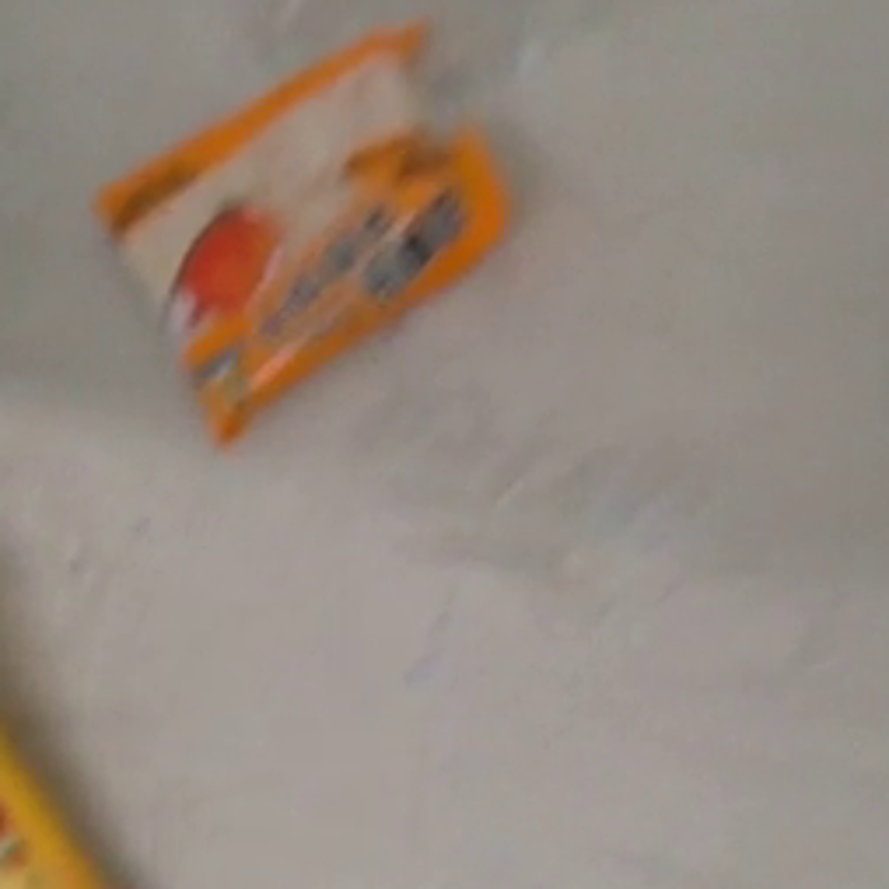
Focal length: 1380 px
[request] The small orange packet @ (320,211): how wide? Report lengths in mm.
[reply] 91 millimetres.
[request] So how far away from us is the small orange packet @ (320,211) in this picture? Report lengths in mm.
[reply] 342 millimetres.
